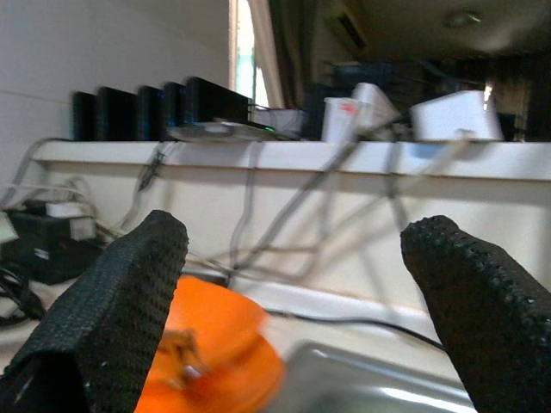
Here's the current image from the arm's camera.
<question>Which one is more in the foreground, the point at (455, 355) or the point at (261, 391)?</question>
<answer>the point at (455, 355)</answer>
<question>Which one is more in the foreground, the point at (162, 223) or the point at (369, 232)?</question>
<answer>the point at (162, 223)</answer>
<question>Which one is more in the foreground, the point at (143, 191) or the point at (288, 330)?</question>
<answer>the point at (288, 330)</answer>
<question>What's the distance from my viewpoint to the point at (219, 272)?</question>
<answer>52.8 centimeters</answer>
<question>What's the 3D distance the point at (219, 272) to the point at (455, 355)?</question>
<answer>47.1 centimeters</answer>
<question>Give the 3D distance separating the point at (288, 330) and the point at (261, 391).</question>
<answer>13.5 centimeters</answer>
